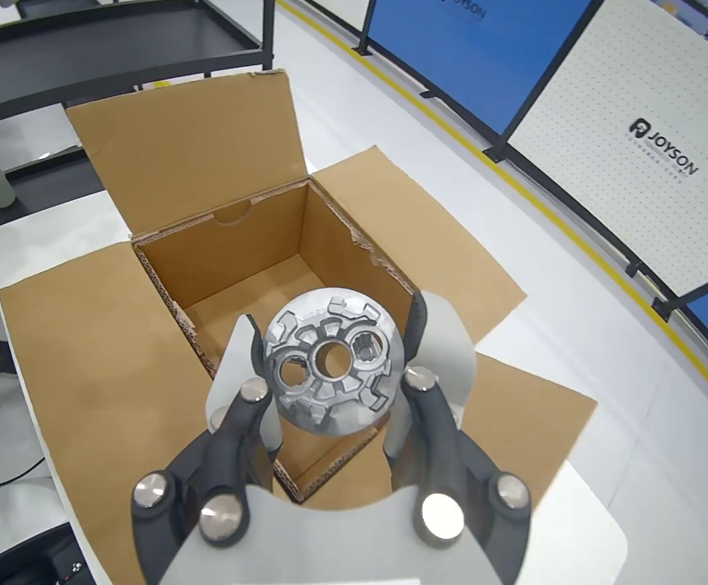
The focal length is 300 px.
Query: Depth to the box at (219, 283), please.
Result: Approximately 43.2 cm.
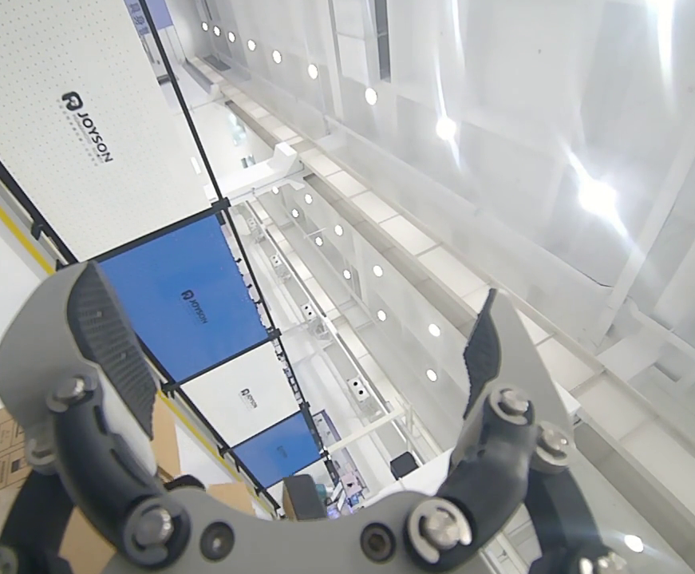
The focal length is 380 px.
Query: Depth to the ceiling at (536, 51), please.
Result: Approximately 436.8 cm.
